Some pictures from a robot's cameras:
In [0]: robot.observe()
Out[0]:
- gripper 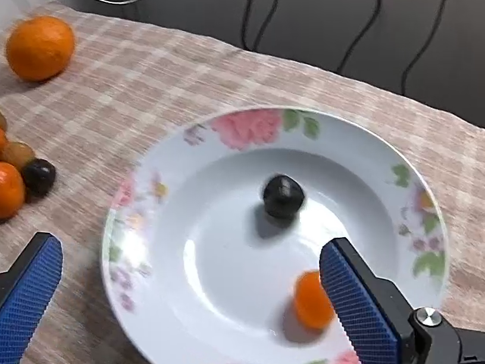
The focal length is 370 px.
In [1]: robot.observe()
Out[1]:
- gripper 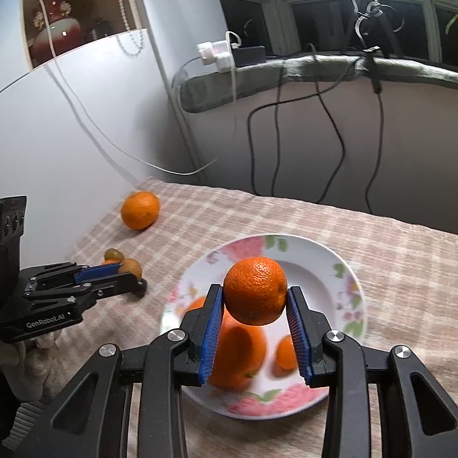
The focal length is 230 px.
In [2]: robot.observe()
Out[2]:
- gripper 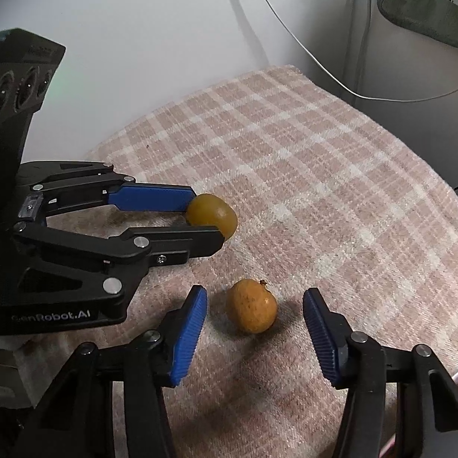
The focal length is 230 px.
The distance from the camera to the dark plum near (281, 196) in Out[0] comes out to 196 mm.
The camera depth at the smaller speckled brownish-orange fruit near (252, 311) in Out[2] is 110 mm.
